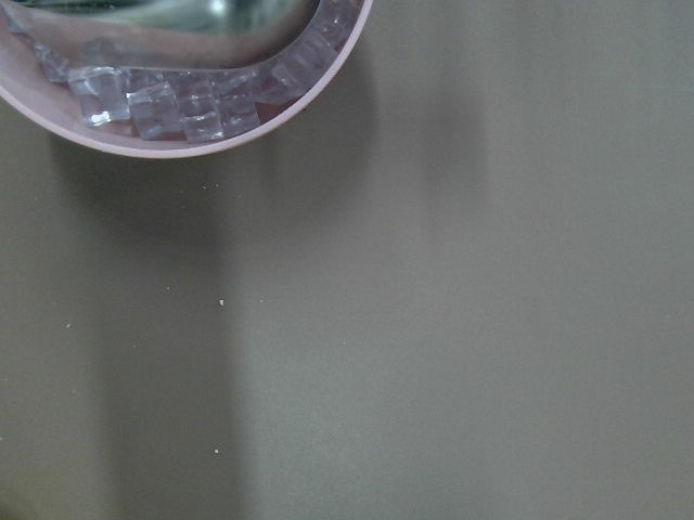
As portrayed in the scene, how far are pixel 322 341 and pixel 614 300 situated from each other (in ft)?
0.646

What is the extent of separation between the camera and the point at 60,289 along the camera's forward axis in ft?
1.050

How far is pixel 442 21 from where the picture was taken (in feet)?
1.044

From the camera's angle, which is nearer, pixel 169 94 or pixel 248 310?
pixel 169 94

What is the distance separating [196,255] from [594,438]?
295mm

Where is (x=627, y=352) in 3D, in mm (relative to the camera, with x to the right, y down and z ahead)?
(189, 64, 339)

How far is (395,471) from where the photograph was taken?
13.33 inches

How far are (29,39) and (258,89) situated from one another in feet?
0.377

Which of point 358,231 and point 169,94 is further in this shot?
point 358,231

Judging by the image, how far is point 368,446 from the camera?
1.104 ft

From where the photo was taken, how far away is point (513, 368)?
33.7 centimetres

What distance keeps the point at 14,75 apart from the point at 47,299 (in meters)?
0.145

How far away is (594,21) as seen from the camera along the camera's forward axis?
0.322m

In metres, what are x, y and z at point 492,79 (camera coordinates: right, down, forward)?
(0.093, -0.115, 0.322)

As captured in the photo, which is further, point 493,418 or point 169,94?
point 493,418

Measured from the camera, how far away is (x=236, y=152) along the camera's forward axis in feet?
1.046

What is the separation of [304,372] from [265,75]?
18.5cm

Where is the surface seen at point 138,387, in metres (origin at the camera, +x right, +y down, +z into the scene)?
(-0.137, 0.084, 0.327)

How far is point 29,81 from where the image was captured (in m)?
0.244

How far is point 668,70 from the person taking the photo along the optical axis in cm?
32.6

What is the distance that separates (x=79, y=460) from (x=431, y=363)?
0.240 meters
